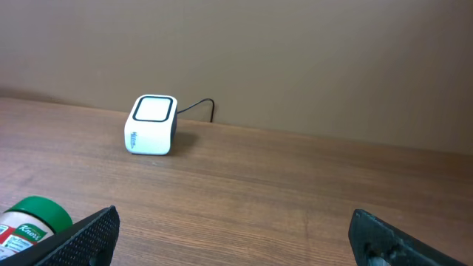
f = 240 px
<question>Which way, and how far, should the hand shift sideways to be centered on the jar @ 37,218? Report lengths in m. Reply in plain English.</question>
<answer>With respect to the gripper tips, the lateral displacement of the jar @ 37,218 is 0.204 m to the left.</answer>
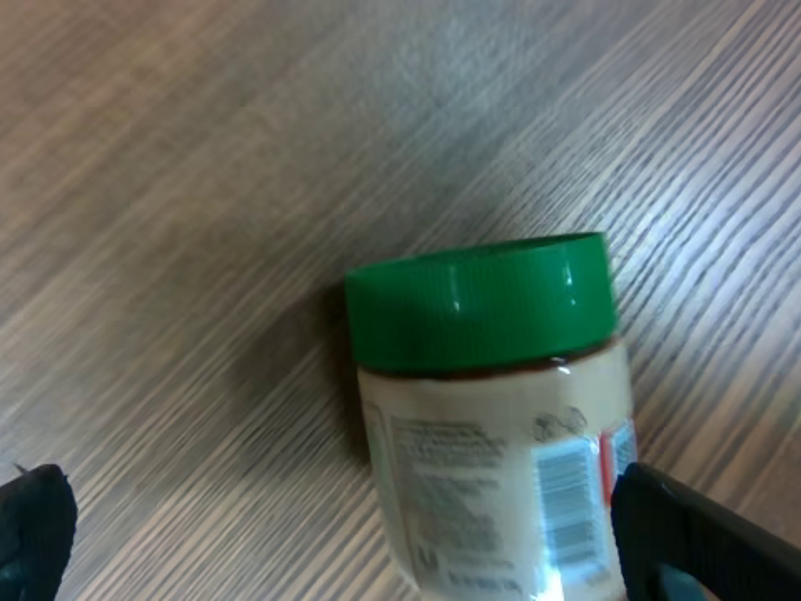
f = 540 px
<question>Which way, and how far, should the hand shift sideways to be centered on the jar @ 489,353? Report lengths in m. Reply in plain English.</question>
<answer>With respect to the gripper tips, the lateral displacement of the jar @ 489,353 is 0.033 m to the right.</answer>
